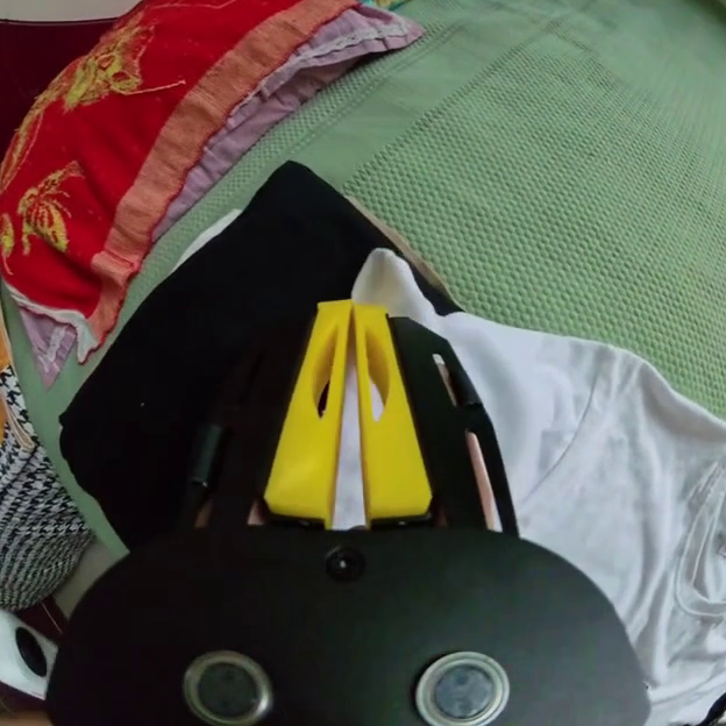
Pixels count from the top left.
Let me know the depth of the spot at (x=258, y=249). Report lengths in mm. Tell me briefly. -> The range from the camera to the spot at (x=258, y=249) is 195mm.
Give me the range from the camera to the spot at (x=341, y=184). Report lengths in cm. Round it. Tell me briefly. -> The camera is separated from the spot at (x=341, y=184) by 28cm.
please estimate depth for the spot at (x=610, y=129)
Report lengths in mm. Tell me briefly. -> The spot at (x=610, y=129) is at a depth of 226mm.
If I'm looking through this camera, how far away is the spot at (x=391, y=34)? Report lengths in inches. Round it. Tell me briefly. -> The spot at (x=391, y=34) is at a depth of 10in.
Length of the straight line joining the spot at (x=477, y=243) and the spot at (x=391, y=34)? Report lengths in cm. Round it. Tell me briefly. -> The segment joining the spot at (x=477, y=243) and the spot at (x=391, y=34) has a length of 29cm.
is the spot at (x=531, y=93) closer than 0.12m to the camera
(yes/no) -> no
